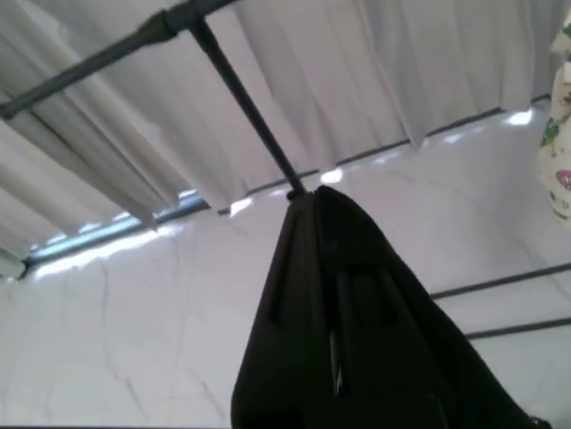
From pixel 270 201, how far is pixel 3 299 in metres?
1.739

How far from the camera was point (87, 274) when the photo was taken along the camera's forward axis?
2099 mm

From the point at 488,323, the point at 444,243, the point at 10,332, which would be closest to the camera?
the point at 488,323

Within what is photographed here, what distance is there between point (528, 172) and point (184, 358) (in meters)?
1.451

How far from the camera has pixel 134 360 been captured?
5.395 feet

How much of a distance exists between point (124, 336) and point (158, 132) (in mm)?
912

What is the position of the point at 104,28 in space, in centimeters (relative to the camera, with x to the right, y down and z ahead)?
(-60.5, -62.1, 131.2)

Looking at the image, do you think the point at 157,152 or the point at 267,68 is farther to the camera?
the point at 157,152

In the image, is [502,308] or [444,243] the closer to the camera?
[502,308]

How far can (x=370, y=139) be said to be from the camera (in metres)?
1.729

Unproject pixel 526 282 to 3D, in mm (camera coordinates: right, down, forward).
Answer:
(735, 206, 1198)

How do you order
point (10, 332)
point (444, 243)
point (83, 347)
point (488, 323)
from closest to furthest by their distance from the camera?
point (488, 323)
point (444, 243)
point (83, 347)
point (10, 332)

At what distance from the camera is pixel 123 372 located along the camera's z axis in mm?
1629

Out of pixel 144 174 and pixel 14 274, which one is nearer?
pixel 144 174

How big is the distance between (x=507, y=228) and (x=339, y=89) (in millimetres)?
791

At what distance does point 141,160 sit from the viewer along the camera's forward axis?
177.1 cm

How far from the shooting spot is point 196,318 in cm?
163.9

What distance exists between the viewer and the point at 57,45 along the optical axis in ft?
4.212

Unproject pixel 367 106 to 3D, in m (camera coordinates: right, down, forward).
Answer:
(0.334, -0.439, 1.613)

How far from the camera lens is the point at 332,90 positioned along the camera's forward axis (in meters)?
1.559

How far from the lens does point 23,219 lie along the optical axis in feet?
6.882

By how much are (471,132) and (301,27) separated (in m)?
0.807

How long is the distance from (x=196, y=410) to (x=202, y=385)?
8.3 cm
